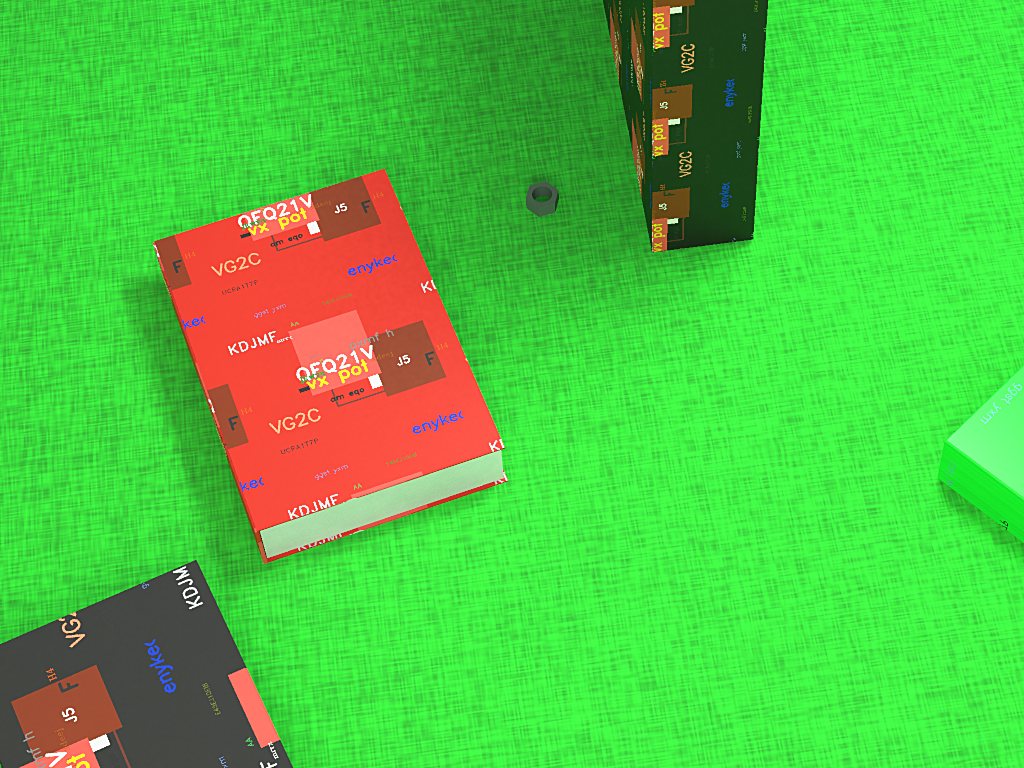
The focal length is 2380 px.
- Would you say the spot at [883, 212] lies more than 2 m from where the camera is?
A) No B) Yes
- A) No
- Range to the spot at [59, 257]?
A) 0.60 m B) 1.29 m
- B) 1.29 m
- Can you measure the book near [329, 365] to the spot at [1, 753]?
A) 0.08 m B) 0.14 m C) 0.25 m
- C) 0.25 m
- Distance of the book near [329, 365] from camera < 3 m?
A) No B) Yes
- B) Yes
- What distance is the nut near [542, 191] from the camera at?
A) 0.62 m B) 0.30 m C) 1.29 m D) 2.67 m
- C) 1.29 m
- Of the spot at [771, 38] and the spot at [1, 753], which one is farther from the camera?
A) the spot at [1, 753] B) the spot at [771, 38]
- B) the spot at [771, 38]
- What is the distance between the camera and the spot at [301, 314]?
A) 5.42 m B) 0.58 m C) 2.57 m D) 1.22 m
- D) 1.22 m
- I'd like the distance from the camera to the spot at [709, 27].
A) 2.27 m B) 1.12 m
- B) 1.12 m
